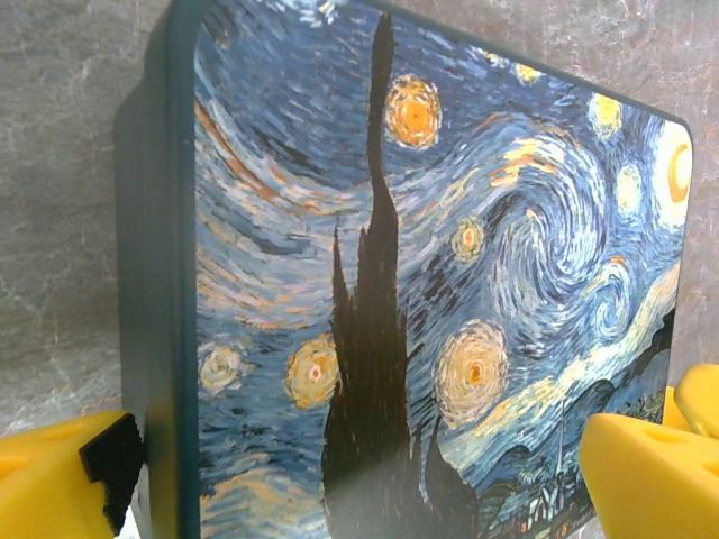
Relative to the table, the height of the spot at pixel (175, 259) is 0.07 metres.
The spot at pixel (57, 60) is 0.00 metres above the table.
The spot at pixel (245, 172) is 0.08 metres above the table.
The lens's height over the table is 0.13 metres.
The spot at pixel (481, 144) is 0.08 metres above the table.
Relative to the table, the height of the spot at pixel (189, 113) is 0.07 metres.
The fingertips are 0.06 metres off the table.
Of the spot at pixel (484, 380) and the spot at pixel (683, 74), the spot at pixel (683, 74) is lower.
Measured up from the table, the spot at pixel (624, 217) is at 0.08 metres.
